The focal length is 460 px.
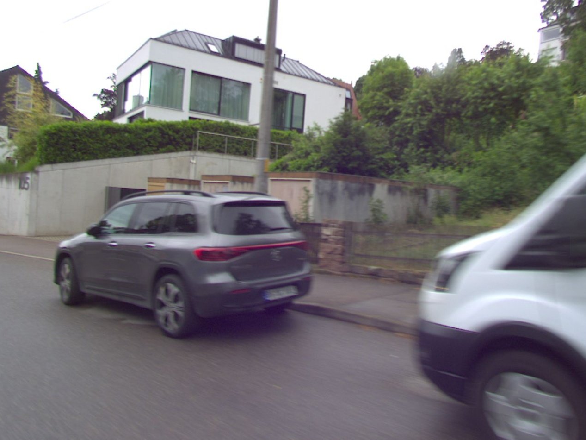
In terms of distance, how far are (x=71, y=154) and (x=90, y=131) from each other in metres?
1.23

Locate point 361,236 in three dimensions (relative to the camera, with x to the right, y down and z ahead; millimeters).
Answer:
(1352, 313, 9000)

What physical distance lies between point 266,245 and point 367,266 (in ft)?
13.5

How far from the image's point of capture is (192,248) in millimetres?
5219

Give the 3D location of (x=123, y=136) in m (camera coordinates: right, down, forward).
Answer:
(-7.72, -3.74, 21.83)

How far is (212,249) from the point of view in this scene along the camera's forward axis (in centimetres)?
505

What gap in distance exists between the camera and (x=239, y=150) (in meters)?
24.4

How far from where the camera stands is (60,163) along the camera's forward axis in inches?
813

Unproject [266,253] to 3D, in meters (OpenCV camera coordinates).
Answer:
(-0.29, 0.36, 5.33)

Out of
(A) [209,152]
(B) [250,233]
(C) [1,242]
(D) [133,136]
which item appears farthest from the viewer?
(A) [209,152]

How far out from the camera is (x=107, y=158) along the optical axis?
21555 millimetres

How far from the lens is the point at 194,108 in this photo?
30.6 metres

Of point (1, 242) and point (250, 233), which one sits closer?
point (250, 233)

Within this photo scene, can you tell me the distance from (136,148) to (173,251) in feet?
60.0

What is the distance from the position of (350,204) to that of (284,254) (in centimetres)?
786

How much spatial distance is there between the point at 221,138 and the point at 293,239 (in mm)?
18865

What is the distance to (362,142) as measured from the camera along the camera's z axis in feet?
64.7

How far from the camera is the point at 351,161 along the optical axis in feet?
64.8

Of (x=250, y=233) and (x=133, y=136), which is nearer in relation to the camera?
(x=250, y=233)

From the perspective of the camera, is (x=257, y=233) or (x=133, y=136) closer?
(x=257, y=233)

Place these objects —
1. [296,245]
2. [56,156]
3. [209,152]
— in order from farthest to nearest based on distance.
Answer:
[209,152]
[56,156]
[296,245]

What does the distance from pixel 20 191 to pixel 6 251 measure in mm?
6022

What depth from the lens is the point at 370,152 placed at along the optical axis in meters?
19.5
